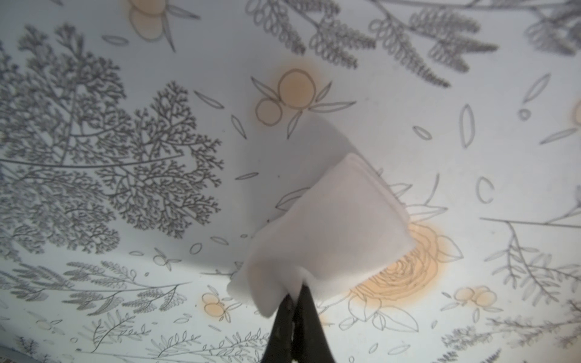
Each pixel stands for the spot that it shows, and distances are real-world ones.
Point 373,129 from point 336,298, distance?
~3.0 in
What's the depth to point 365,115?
~2.6 in
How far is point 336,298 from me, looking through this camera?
~3.9 in
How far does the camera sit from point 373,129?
~2.7 in
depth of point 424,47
~2.3 in
